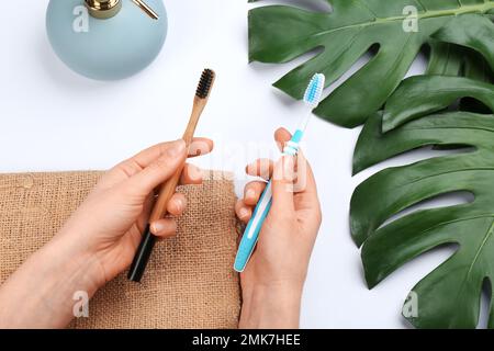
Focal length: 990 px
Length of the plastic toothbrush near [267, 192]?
around 18.3cm
